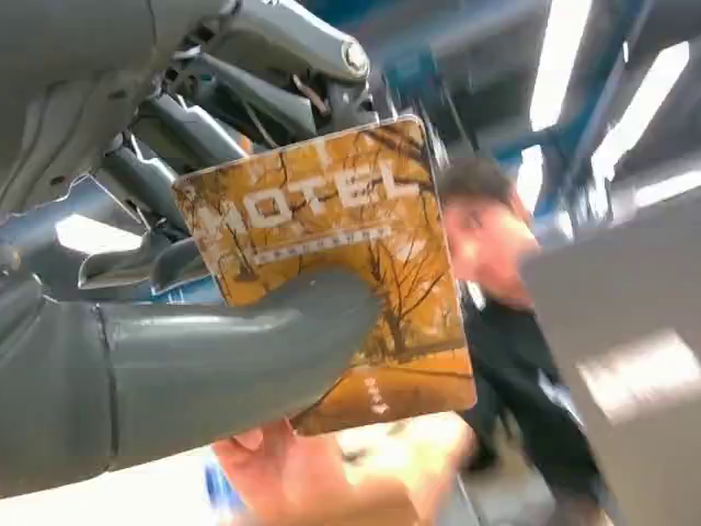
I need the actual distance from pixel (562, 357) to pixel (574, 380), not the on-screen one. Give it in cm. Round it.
2 cm

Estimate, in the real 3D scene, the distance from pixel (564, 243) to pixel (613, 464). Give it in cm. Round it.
16 cm

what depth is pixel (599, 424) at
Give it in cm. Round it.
34 cm

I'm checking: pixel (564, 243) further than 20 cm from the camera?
yes

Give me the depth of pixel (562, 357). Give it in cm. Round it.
34 cm

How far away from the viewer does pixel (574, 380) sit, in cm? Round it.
34 cm

